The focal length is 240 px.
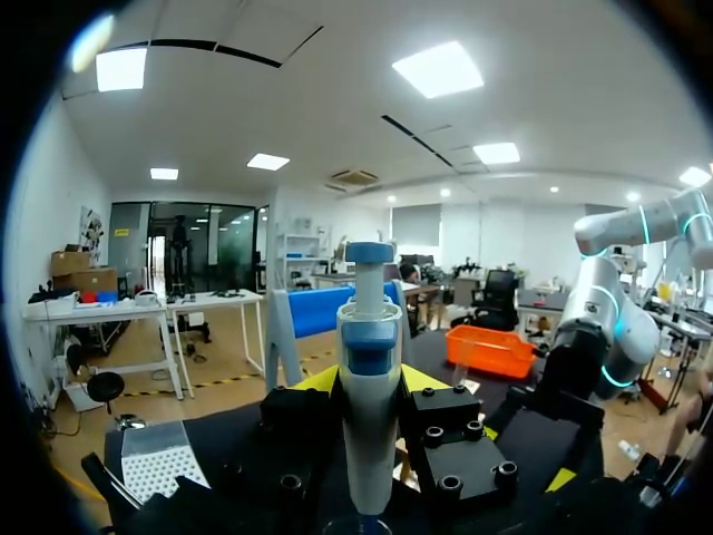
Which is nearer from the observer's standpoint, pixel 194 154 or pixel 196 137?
pixel 196 137

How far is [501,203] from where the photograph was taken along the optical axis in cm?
455.3

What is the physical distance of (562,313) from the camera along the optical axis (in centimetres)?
136.9

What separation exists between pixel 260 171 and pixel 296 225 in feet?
4.910

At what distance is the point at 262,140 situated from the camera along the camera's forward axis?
2.603 m

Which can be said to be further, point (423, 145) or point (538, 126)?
point (423, 145)

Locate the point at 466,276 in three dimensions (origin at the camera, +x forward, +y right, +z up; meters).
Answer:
(4.107, 1.799, 0.042)

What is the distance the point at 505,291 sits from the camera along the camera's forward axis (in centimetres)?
305.8

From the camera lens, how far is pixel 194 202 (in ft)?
13.807

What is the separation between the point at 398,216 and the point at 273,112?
482.3 centimetres

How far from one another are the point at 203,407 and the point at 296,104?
2841mm

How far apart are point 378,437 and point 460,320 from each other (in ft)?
6.750

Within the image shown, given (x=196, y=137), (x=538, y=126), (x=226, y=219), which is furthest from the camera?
(x=226, y=219)

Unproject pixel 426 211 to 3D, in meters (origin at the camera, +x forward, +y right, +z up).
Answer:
(5.795, 1.482, 1.748)

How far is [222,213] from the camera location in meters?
4.793

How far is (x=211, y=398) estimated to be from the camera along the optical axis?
1342 millimetres

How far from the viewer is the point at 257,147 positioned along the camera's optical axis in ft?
9.097

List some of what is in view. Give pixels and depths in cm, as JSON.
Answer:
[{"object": "pipette", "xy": [368, 385], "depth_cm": 9.1}]
